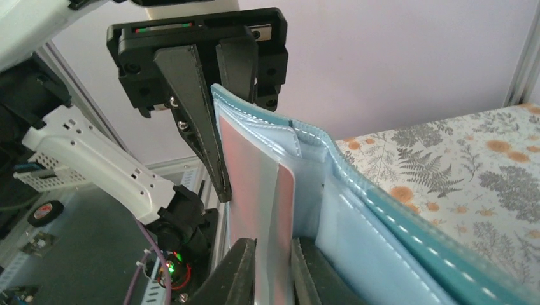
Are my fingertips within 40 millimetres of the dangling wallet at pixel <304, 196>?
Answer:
Yes.
